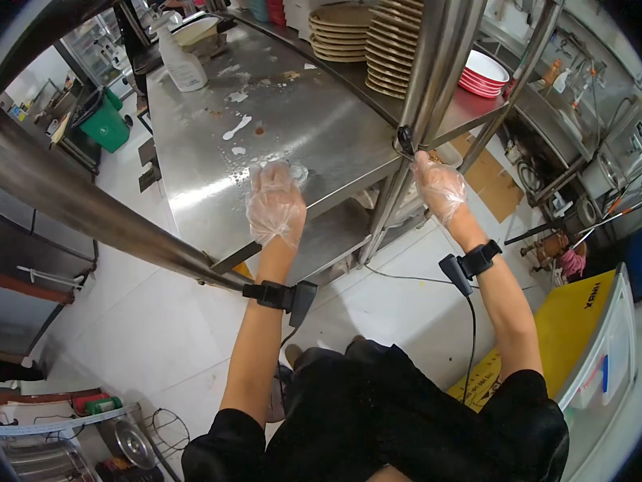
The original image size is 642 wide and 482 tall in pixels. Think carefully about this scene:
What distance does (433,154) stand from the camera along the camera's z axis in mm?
869

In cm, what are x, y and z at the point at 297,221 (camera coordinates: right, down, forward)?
(-3.5, -2.9, 36.4)

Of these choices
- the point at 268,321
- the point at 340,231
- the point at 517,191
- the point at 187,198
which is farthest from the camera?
the point at 517,191

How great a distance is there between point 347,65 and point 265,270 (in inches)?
21.15

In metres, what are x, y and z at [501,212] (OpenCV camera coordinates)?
(1.370, -0.226, 1.493)

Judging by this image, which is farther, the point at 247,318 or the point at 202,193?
the point at 202,193

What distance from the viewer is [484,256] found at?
0.297m

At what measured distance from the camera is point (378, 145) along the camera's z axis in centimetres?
42.7

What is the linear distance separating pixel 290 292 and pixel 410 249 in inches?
48.82

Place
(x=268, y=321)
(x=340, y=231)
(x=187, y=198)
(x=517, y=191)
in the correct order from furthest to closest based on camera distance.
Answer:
1. (x=517, y=191)
2. (x=340, y=231)
3. (x=187, y=198)
4. (x=268, y=321)

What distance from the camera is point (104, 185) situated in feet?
5.633

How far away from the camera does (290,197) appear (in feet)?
1.192

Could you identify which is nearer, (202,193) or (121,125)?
(202,193)

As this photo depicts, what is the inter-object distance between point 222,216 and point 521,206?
6.828 feet

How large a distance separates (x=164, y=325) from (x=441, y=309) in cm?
181.0

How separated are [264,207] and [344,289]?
1052mm

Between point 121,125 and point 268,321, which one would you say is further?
point 121,125

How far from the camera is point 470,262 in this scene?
320mm

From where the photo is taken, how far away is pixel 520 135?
56.78 inches

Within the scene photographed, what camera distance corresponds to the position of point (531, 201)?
1.480m

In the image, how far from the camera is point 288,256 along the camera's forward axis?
0.365 meters

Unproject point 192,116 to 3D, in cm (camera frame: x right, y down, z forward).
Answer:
(-31.9, -31.8, 50.2)

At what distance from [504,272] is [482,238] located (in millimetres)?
63
